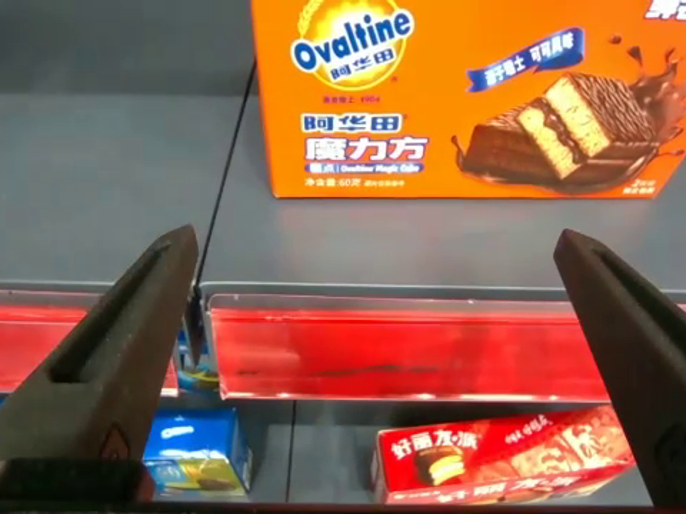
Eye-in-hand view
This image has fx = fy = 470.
* **shallower of the point at (335, 149) and the point at (432, 26):** The point at (432, 26).
* **distance camera to the point at (277, 203):** 22 centimeters.
* **the point at (309, 84) camera depth:** 17 centimeters.
* **estimated 3D distance, the point at (277, 203) to the point at (210, 146):** 5 centimeters.
